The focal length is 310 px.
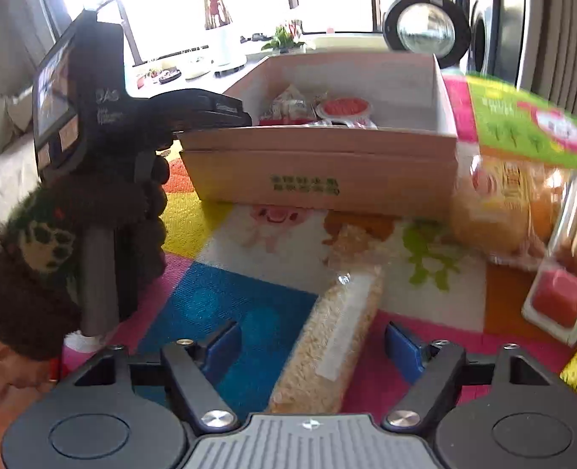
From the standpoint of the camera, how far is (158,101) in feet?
0.515

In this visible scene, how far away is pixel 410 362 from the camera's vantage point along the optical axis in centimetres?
9.6

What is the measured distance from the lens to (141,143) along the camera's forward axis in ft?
0.546

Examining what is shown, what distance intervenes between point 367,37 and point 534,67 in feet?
6.381

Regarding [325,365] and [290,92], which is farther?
[290,92]

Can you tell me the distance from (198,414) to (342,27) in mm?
2872

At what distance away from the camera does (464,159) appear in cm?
24.5

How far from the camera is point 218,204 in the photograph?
25.0cm

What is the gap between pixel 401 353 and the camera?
0.341ft

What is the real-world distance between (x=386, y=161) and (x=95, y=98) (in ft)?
0.541

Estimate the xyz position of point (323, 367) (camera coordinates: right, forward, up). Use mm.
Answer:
(13, 111, -50)

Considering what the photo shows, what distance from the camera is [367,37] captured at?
2130 millimetres

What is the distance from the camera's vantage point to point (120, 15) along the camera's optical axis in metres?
2.581

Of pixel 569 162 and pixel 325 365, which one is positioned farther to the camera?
pixel 569 162

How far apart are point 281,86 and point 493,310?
1.056 ft

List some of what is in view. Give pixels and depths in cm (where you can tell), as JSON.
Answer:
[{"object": "bagged bread roll", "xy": [497, 202], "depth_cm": 15.9}, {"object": "fuzzy brown sleeve", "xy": [17, 301]}, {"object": "box", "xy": [323, 173], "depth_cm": 19.7}]

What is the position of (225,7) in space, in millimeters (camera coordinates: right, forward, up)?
(-547, 2074, 1864)

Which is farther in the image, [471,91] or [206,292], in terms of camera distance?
[471,91]
